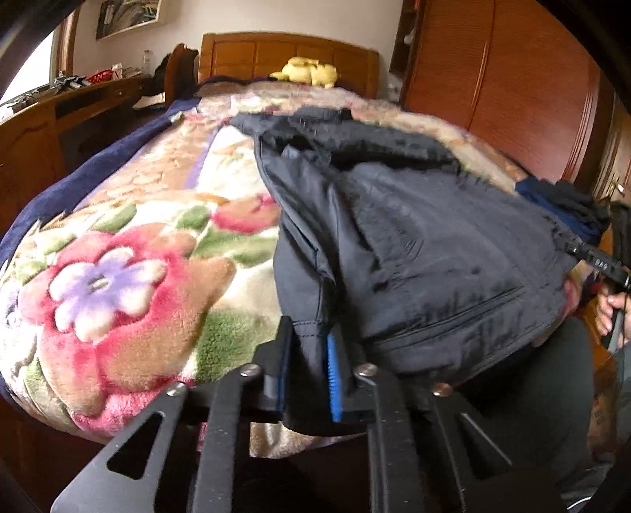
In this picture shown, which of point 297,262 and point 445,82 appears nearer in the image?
point 297,262

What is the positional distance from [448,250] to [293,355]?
14.0 cm

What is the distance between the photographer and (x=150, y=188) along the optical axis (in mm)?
251

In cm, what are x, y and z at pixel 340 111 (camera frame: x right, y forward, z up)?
(7.5, 50.9, 37.5)

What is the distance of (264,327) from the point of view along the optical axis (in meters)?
0.135

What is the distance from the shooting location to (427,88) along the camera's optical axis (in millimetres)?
1247

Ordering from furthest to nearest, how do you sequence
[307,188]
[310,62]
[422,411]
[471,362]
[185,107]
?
[310,62], [185,107], [307,188], [471,362], [422,411]

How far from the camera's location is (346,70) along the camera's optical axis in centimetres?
149.8

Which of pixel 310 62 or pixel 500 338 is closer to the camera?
pixel 500 338

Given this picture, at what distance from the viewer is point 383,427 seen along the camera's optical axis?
5.3cm

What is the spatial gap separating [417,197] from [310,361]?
0.219 m

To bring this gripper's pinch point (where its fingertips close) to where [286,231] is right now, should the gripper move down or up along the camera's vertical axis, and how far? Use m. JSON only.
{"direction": "up", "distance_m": 0.058}

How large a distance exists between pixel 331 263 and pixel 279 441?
4.22 inches

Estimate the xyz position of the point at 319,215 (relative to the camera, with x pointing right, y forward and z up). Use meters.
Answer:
(0.008, 0.185, 0.039)

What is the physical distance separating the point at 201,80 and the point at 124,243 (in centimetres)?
183.6

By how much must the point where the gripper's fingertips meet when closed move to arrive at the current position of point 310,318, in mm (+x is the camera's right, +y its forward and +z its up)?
(1, -16, 10)

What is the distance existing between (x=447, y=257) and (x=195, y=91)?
158.7 cm

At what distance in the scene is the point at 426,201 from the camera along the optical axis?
240 mm

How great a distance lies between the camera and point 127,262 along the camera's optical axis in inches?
5.91

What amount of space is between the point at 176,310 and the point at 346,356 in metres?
0.101

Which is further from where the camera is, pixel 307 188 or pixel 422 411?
pixel 307 188

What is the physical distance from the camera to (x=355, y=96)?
134.5 cm

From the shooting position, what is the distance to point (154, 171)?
0.965 ft

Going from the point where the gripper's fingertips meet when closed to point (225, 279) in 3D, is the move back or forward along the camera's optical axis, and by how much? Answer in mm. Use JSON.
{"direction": "forward", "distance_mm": 24}

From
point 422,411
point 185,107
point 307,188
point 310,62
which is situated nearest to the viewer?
point 422,411

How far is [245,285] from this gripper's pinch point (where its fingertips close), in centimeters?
5.2

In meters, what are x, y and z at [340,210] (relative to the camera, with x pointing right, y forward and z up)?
(0.024, 0.186, 0.043)
